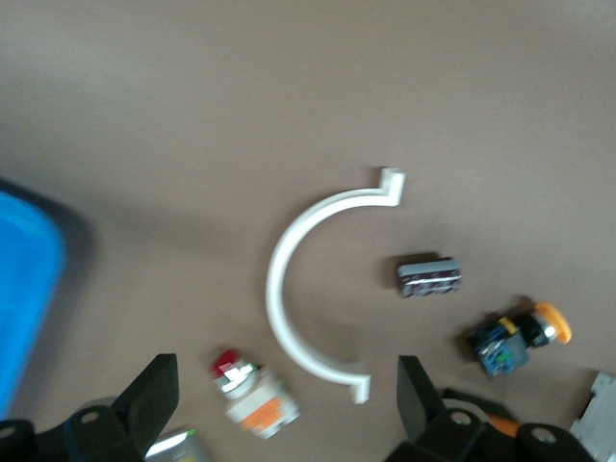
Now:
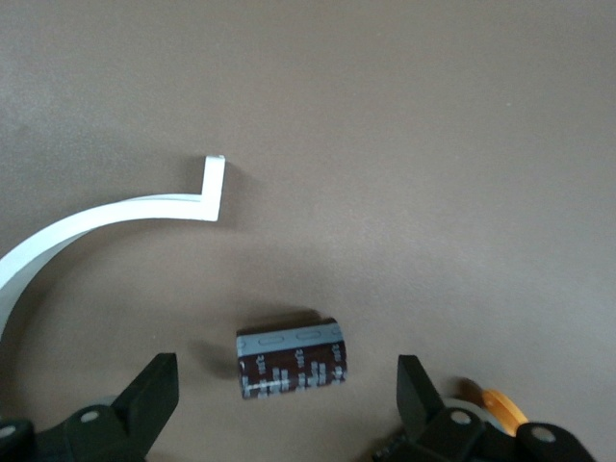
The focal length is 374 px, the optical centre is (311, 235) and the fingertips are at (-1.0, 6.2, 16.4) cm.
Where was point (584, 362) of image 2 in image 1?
[608, 288]
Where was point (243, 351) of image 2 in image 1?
[405, 273]
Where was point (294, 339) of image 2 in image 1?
[431, 267]
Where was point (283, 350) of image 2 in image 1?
[426, 273]
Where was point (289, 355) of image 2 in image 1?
[429, 275]
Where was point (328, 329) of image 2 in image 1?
[450, 262]
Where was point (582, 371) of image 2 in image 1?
[606, 293]
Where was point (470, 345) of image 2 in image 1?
[530, 275]
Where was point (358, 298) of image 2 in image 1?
[462, 246]
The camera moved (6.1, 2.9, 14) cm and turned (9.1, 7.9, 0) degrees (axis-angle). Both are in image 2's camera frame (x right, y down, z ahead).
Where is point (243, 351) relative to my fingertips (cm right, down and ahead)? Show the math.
Match in image 1: (405, 273)
Lens distortion: small
Without the rotation = (405, 273) rotated by (-9.1, -7.9, 0) degrees = (353, 333)
Shift in x = 353 - 243 = 110 px
Pixels from centre = 353 - 311 = 42 px
Depth = (focal length · move right - pixels from centre · move ahead) / shift = (374 · 6.1 - 42 · 14) / 110 = (2281.4 - 588) / 110 = 1693.4 / 110 = 15.4 cm
Right of the camera = (x - centre x) · depth / focal length = (243 - 311) · 15.4 / 374 = -2.8 cm
Down from the camera = (y - centre y) · depth / focal length = (351 - 235) · 15.4 / 374 = 4.8 cm
From the fingertips = (right, down, depth) - fingertips = (-2.8, 4.8, 15.4) - (-1.0, 6.2, 16.4) = (-1.8, -1.4, -1.0) cm
If I closed now, would that point be between the fingertips? maybe
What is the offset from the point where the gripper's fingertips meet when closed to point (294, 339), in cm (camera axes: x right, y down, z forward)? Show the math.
Match in image 1: (431, 267)
Lens distortion: small
Without the rotation = (431, 267) rotated by (-9.1, -7.9, 0) degrees = (378, 326)
Shift in x = 378 - 294 = 84 px
Pixels from centre = 378 - 311 = 67 px
Depth = (focal length · move right - pixels from centre · move ahead) / shift = (374 · 6.1 - 67 · 14) / 84 = (2281.4 - 938) / 84 = 1343.4 / 84 = 16.0 cm
Right of the camera = (x - centre x) · depth / focal length = (294 - 311) · 16.0 / 374 = -0.7 cm
Down from the camera = (y - centre y) · depth / focal length = (339 - 235) · 16.0 / 374 = 4.4 cm
From the fingertips = (right, down, depth) - fingertips = (-0.7, 4.4, 16.0) - (-1.0, 6.2, 16.4) = (0.3, -1.8, -0.4) cm
If I closed now, would that point be between the fingertips? maybe
